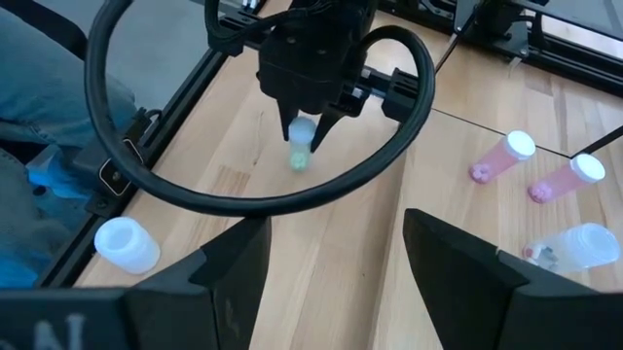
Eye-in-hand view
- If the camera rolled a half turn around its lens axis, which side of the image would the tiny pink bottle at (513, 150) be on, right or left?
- Left.
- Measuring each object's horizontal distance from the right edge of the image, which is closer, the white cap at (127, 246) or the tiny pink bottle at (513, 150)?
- The tiny pink bottle.
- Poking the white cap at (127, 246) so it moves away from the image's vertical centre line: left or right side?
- Right.
